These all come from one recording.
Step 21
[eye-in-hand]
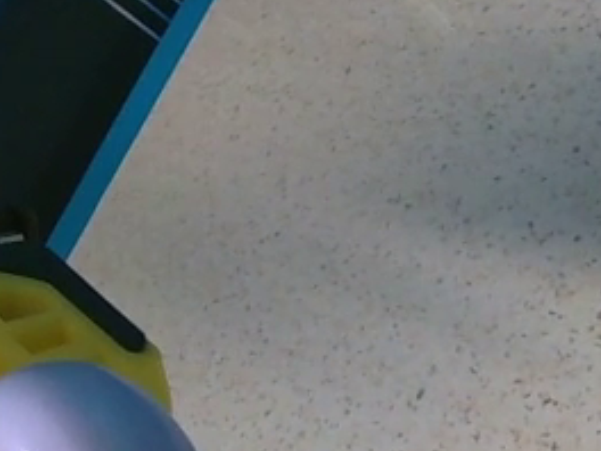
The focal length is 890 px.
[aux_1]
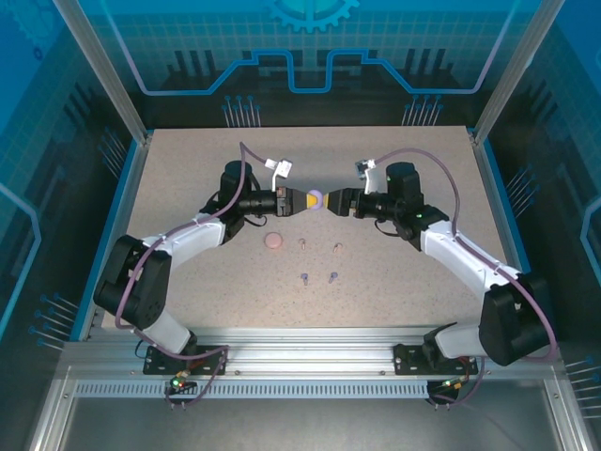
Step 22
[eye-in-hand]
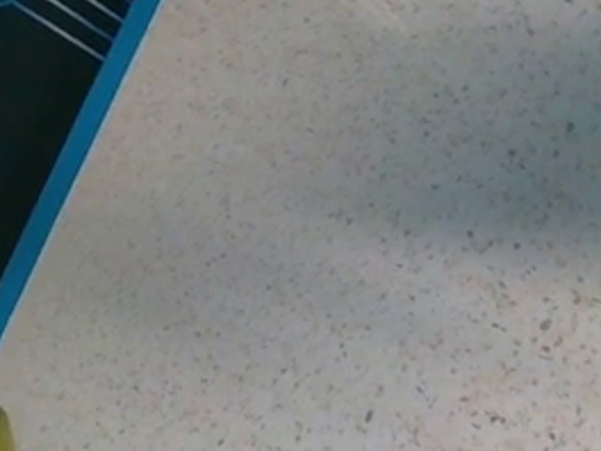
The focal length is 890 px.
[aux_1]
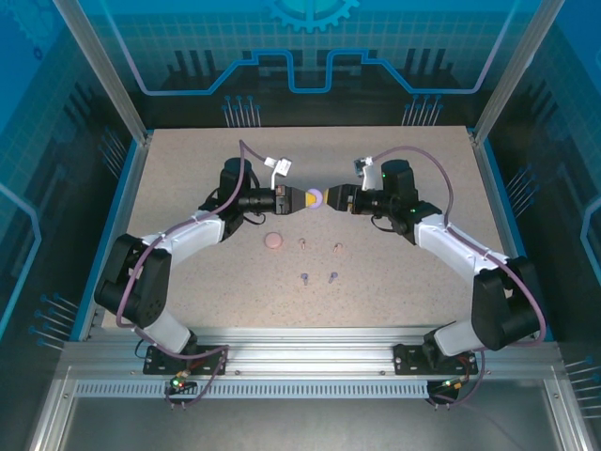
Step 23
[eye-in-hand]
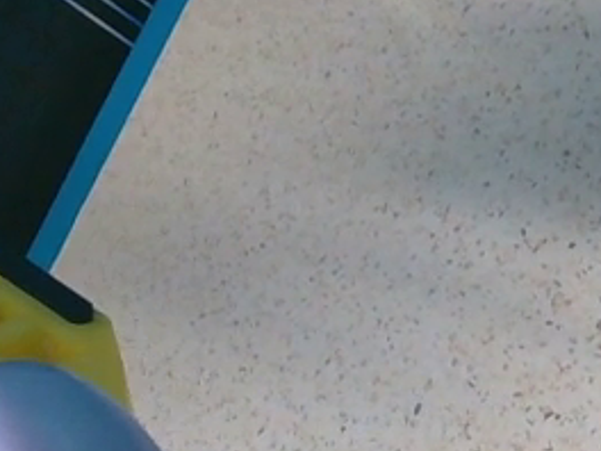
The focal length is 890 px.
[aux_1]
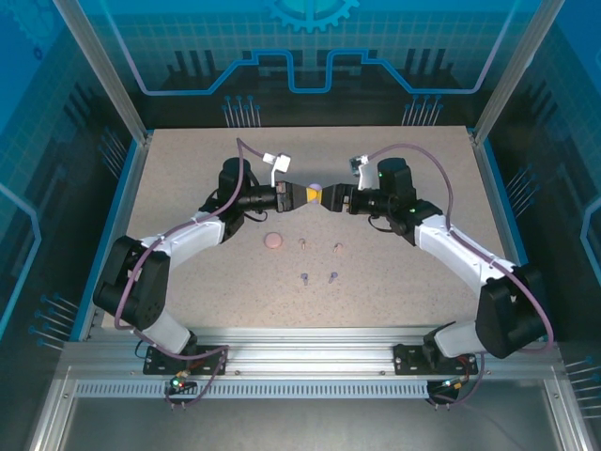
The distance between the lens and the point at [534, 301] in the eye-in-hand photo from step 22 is 33.5cm.
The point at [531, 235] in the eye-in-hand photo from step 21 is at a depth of 38.4cm.
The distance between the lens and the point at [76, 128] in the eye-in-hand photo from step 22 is 76.0cm.
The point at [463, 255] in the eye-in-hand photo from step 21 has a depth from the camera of 40.6cm.
